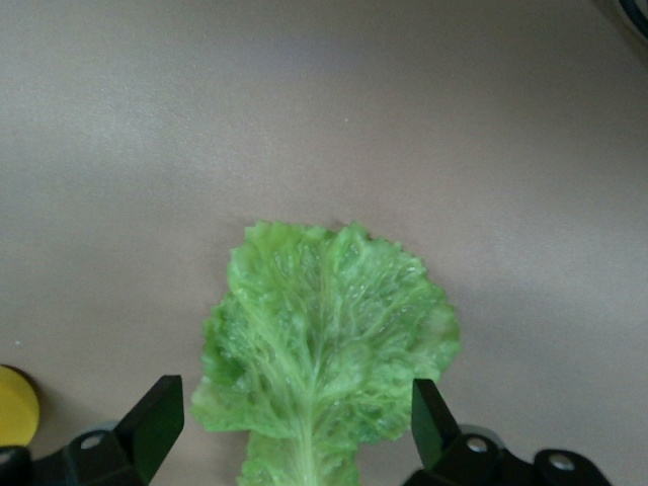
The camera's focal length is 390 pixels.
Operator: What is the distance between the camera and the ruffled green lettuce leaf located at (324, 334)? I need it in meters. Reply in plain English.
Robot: The ruffled green lettuce leaf located at (324, 334) lies at roughly 0.18 meters from the camera.
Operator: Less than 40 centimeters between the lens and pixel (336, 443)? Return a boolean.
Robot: True
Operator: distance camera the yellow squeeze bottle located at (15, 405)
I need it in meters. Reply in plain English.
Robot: The distance from the camera to the yellow squeeze bottle located at (15, 405) is 0.18 meters.
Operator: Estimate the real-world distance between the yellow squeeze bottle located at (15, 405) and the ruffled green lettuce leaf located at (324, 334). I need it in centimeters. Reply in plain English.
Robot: The straight-line distance between the yellow squeeze bottle located at (15, 405) and the ruffled green lettuce leaf located at (324, 334) is 15 centimeters.
